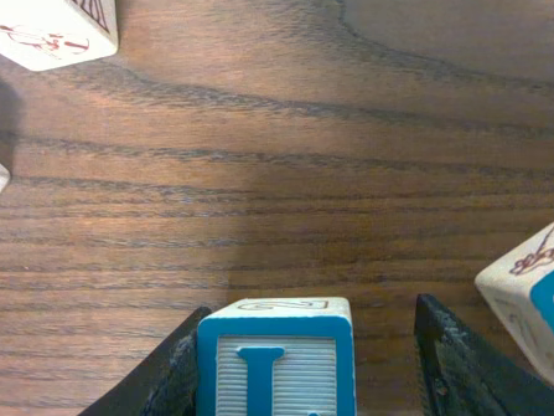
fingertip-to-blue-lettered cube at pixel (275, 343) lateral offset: 0.005 m to the left.
